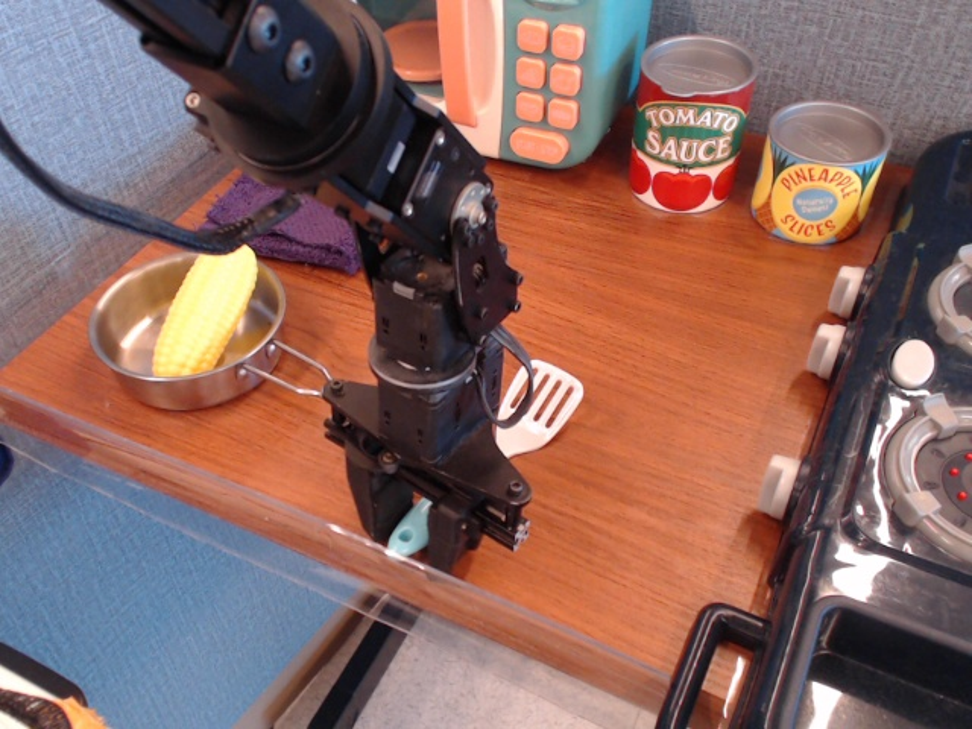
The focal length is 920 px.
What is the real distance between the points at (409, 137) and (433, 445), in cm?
13.1
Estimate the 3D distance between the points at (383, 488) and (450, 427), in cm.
6.1
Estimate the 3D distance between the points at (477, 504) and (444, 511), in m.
0.014
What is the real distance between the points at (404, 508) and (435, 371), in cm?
11.7
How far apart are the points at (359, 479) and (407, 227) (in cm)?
15.4
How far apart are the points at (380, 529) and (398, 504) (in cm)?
1.3
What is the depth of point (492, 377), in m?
0.365
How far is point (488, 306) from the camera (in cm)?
32.0
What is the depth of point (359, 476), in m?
0.384
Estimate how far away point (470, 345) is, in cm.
32.6
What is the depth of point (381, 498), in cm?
39.9
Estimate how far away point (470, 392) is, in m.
0.354
